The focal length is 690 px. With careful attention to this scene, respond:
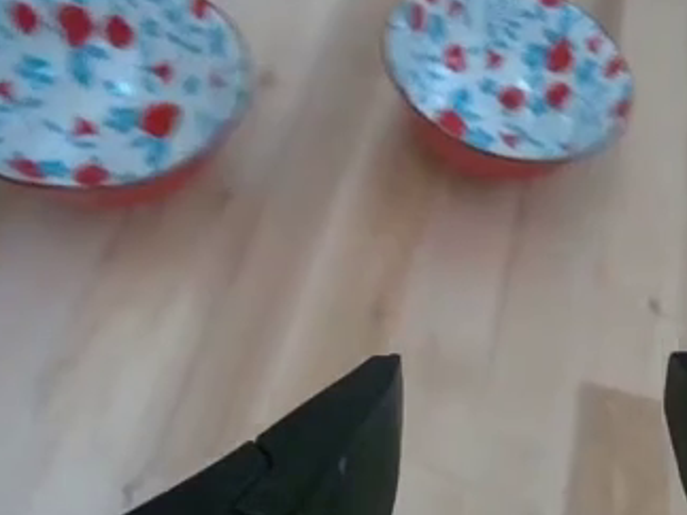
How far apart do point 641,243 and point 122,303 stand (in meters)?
0.249

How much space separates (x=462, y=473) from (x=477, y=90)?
8.01 inches

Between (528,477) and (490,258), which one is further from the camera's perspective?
(490,258)

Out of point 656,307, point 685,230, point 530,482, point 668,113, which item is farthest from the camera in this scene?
point 668,113

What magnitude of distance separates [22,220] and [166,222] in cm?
5.8

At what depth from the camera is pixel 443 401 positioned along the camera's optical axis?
293 millimetres

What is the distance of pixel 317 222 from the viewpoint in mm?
335

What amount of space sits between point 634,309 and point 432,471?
129 mm

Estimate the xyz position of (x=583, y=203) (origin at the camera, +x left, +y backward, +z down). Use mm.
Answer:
(-127, -350, -29)

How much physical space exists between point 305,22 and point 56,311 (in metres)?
0.205

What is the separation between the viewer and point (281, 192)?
34.3 cm

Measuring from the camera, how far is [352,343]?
30.5cm

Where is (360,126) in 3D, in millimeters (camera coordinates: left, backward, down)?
(-10, -367, -68)

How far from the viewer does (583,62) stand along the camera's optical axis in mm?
346

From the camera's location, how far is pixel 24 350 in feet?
0.979

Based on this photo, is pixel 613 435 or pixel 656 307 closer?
pixel 613 435

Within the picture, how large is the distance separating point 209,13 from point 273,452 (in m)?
0.284

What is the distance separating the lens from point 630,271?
33.1 cm

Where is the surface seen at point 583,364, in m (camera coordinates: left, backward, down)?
(-0.111, -0.304, 0.050)

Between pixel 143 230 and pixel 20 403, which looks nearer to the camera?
pixel 20 403

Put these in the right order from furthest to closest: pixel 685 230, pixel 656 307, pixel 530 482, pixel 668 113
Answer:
pixel 668 113
pixel 685 230
pixel 656 307
pixel 530 482

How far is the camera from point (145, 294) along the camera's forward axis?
31.3 cm

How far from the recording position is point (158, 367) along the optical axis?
0.297m
